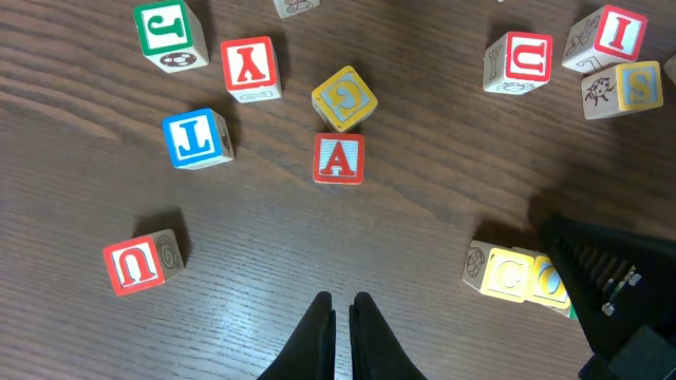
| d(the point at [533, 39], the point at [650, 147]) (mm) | 130 |
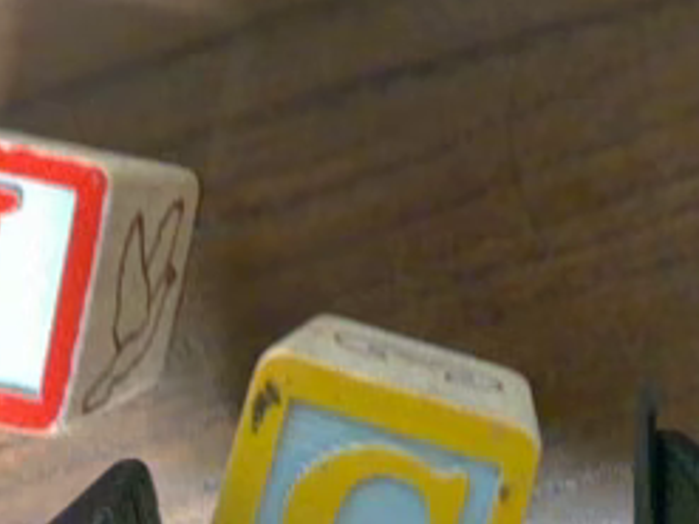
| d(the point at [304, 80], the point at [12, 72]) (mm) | 42 |
